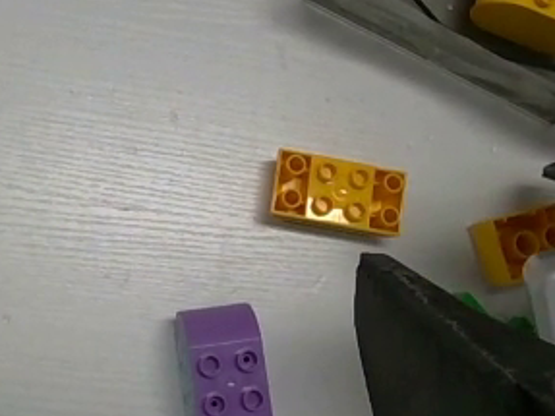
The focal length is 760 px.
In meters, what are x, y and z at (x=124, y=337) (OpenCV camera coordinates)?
(-0.070, 0.060, 0.346)

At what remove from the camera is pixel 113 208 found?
0.35m

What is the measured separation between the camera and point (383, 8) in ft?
1.23

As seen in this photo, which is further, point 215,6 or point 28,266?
point 215,6

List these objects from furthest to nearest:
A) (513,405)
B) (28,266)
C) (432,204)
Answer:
(432,204)
(28,266)
(513,405)

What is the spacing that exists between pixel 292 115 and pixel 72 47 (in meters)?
0.12

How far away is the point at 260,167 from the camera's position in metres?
0.38

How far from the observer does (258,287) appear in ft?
1.20

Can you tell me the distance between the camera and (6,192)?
0.34 metres

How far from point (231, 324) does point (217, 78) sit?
0.13 m

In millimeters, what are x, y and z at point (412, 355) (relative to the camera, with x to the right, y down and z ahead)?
(20, 22, 119)

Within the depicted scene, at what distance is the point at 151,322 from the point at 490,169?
0.629 feet

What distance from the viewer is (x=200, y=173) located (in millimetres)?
368

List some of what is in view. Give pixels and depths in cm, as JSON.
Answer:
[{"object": "purple brick", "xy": [227, 378], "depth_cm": 31.6}]

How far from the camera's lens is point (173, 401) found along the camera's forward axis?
0.35 metres

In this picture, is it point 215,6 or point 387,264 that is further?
point 215,6

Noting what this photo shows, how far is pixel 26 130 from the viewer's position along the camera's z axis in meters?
0.35

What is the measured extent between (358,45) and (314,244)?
0.11 m
